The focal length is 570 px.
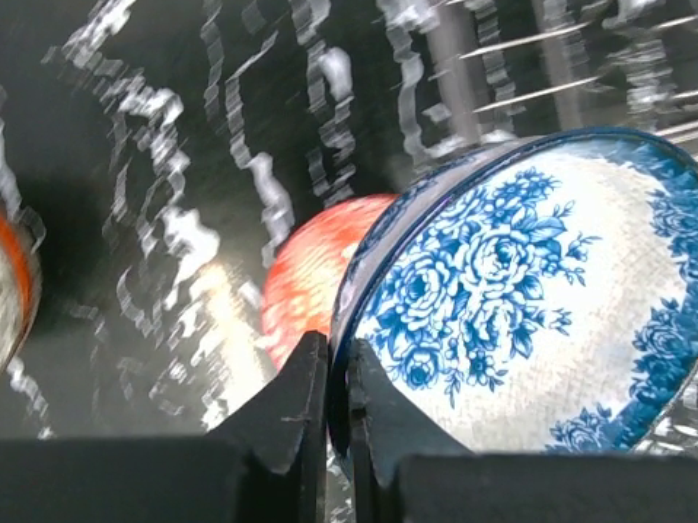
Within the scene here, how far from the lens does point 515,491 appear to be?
0.106ft

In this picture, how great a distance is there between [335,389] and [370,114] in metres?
0.245

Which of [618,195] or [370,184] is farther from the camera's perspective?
[370,184]

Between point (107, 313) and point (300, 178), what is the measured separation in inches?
5.53

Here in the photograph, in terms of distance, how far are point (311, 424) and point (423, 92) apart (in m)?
0.286

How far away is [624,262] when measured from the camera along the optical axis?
0.176 metres

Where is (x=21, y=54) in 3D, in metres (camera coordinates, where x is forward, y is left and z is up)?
(0.314, 0.182, 0.115)

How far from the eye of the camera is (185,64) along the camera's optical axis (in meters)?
0.324

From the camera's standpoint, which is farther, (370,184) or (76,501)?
(370,184)

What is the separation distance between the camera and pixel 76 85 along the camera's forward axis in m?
0.319

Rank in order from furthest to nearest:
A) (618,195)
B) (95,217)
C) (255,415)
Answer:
(95,217) → (618,195) → (255,415)

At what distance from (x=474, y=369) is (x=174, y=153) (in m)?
0.225

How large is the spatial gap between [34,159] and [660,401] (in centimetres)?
32.9

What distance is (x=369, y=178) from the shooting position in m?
0.342

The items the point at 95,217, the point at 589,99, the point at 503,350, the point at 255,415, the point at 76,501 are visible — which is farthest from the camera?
the point at 589,99

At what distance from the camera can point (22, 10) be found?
311 mm

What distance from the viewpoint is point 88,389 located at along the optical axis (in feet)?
1.115

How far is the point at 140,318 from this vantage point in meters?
0.338

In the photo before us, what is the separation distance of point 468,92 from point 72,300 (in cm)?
26.6

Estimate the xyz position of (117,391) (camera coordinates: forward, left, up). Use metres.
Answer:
(0.342, 0.141, -0.079)

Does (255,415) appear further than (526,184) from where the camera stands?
No

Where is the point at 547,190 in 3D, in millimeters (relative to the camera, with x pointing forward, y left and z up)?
(167, -58, 21)

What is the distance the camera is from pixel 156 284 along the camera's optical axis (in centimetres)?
33.7
